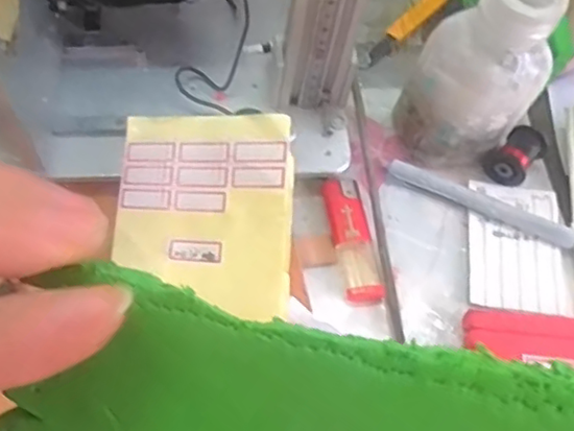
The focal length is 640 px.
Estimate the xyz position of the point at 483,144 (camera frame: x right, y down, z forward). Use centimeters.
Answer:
(12.1, -4.5, 44.1)

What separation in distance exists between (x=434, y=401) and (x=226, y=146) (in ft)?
1.004

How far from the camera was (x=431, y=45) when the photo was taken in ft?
1.346

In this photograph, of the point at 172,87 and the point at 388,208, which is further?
the point at 172,87

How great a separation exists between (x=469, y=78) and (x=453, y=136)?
4.9cm

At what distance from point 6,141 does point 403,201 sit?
0.263 m

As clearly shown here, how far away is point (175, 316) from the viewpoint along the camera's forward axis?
4.04 inches

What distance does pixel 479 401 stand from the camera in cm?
9.2

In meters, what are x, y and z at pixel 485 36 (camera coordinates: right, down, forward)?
(0.105, -0.098, 0.381)

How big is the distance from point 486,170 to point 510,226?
0.043 m

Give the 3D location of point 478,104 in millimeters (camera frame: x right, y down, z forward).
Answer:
(106, -63, 397)

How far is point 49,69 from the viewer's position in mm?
391

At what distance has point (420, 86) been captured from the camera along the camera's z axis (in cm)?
42.7

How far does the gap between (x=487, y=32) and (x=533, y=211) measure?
0.127 meters

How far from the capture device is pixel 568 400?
3.54 inches

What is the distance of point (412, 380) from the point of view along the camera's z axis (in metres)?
0.094

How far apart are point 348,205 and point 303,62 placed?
95 mm

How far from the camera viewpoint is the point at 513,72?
15.37 inches

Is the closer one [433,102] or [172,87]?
[433,102]

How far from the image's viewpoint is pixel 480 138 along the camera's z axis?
0.432 meters
